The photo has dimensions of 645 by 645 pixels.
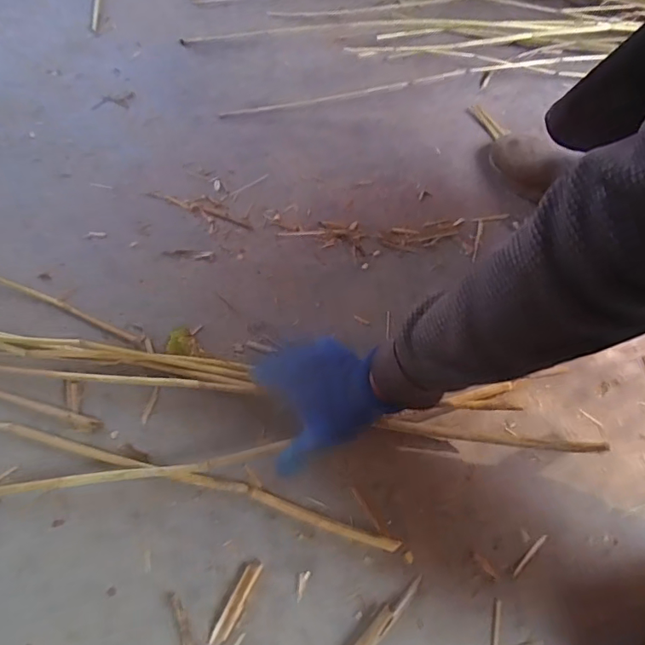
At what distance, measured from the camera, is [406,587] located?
53.2 centimetres

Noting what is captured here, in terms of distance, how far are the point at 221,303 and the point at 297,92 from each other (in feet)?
1.273

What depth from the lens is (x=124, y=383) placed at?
23.34 inches

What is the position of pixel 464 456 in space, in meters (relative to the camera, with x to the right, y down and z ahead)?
(0.167, 0.158, 0.591)

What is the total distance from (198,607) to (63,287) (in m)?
0.436

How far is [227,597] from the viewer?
52.7 cm

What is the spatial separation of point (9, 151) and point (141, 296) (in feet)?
1.171

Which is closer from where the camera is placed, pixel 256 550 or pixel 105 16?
pixel 256 550

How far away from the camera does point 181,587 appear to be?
0.528 meters

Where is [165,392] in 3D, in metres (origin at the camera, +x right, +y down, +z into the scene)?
(-0.193, 0.086, 0.599)

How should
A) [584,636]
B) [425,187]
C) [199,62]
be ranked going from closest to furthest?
[584,636], [425,187], [199,62]

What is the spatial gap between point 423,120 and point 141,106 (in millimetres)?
453

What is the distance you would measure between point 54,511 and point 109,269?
31.1cm

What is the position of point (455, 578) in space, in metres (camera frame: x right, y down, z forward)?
(0.141, 0.274, 0.538)

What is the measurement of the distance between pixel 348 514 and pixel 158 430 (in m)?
0.244

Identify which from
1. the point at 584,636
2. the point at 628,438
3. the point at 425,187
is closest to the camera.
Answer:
the point at 584,636

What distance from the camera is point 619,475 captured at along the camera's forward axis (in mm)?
595

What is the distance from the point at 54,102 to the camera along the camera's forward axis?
789mm

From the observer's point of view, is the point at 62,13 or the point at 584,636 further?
the point at 62,13

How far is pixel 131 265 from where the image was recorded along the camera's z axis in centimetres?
67.0

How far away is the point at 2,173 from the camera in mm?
736

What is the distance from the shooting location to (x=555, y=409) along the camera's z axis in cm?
61.9
